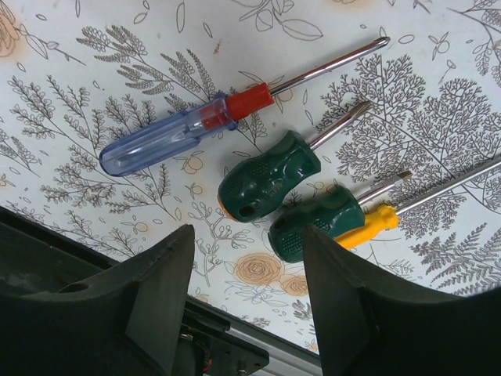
**Please report the left/right offset of the blue-and-red screwdriver at (167,137) from the gripper.**
43mm to the left

**Along the gripper's pointing direction, would the blue-and-red screwdriver at (167,137) lie beyond a 70mm advance? True or false?**
False

**Want to know: the dark green screwdriver handle at (254,188) or the yellow screwdriver at (383,218), nearer the gripper tips?**
The dark green screwdriver handle

